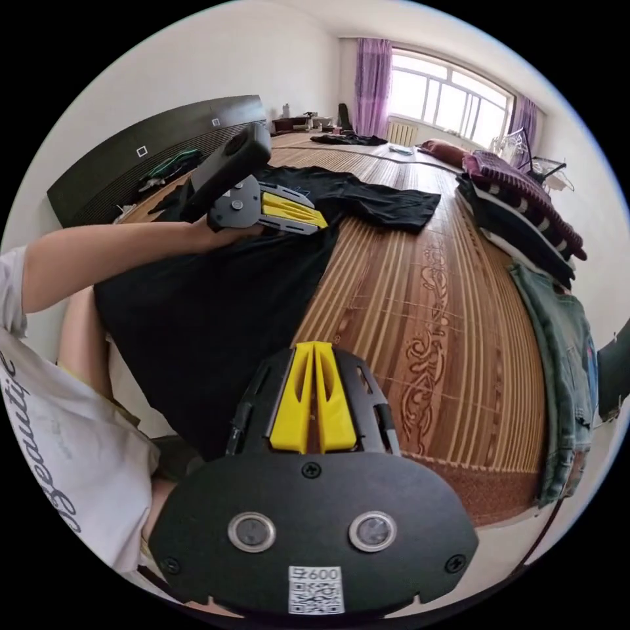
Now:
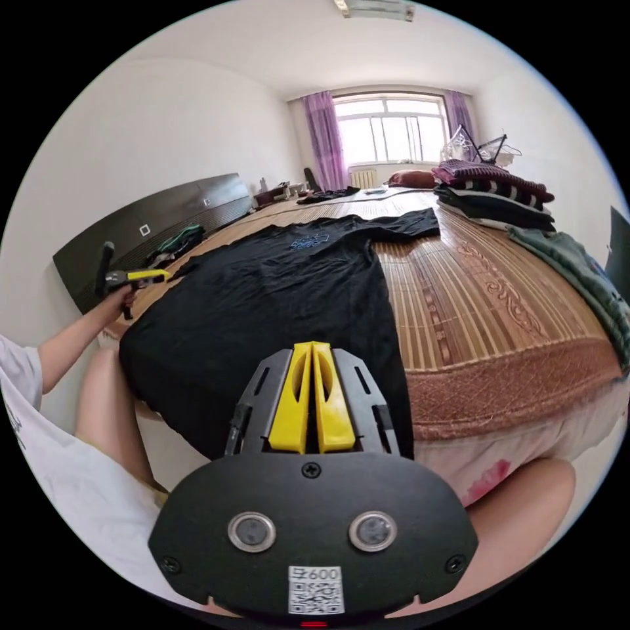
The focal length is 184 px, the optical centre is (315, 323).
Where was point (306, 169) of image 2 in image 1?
[342, 105]
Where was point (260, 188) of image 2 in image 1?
[282, 113]
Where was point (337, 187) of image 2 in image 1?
[369, 131]
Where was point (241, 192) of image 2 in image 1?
[258, 115]
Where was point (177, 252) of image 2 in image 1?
[168, 177]
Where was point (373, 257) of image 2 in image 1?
[332, 238]
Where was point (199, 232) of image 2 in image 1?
[196, 156]
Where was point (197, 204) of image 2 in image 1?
[204, 124]
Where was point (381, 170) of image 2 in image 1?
[423, 131]
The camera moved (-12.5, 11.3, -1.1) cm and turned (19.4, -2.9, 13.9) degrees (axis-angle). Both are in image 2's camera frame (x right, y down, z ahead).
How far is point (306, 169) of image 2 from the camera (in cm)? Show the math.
Same point in image 1: (342, 105)
Lens distortion: too large to triangulate
Depth: about 391.4 cm
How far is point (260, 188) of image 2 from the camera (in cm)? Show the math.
Same point in image 1: (282, 113)
Lens distortion: too large to triangulate
Depth: about 289.1 cm
